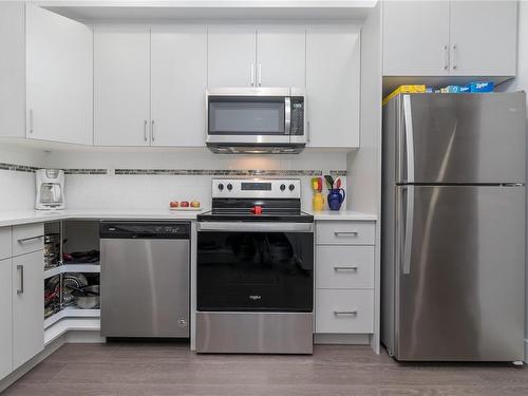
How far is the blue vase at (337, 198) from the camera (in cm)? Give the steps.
Edges: (336, 188), (336, 211)
True size: about 17.9 cm
Size in the image = 211 - 188 = 23 px
Focal length: about 380 px
Depth = focal length * true size / size in the image = 380 * 17.9 / 23 = 295.7 cm
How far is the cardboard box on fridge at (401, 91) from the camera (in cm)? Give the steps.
Edges: (382, 99), (426, 85)
True size: about 28.7 cm
Size in the image = sqrt((426 - 382)^2 + (99 - 85)^2) = 46 px
Depth = focal length * true size / size in the image = 380 * 28.7 / 46 = 237.1 cm
